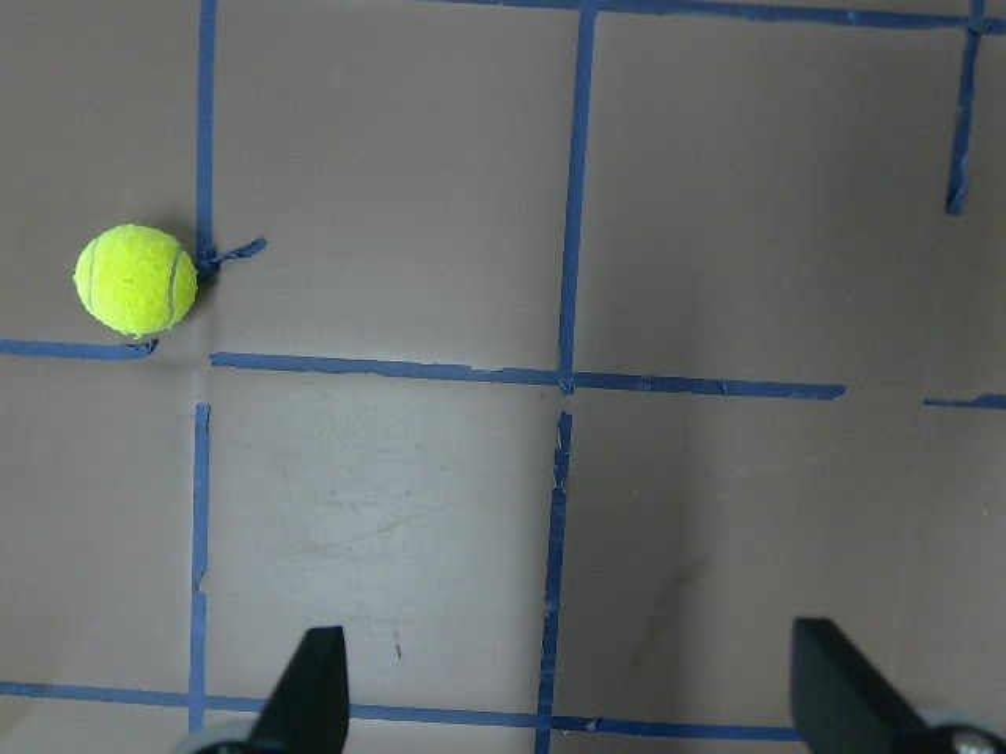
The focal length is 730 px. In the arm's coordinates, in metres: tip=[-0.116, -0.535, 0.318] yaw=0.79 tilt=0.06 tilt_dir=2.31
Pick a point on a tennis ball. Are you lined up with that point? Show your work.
Tennis ball: pixel (134, 275)
Spot straight below the gripper: (529, 442)
Offset right in the picture ≈ -0.224 m
Offset up in the picture ≈ 0.110 m
Picture right, in the arm's axes = (cos(yaw), sin(yaw)) = (cos(0.79), sin(0.79)) = (0.704, 0.710)
Picture up, in the arm's axes = (-sin(yaw), cos(yaw)) = (-0.710, 0.704)
Move = offset right · picture right + offset up · picture up = -0.224 · (0.704, 0.710) + 0.110 · (-0.710, 0.704) = (-0.236, -0.082) m
Goal = tip + move = (-0.116, -0.535) + (-0.236, -0.082) = (-0.352, -0.617) m
Length of the move = √((-0.236)² + (-0.082)²) = 0.250 m
Lined up (within 0.02 m)? 0.250 ≥ 0.02, so no
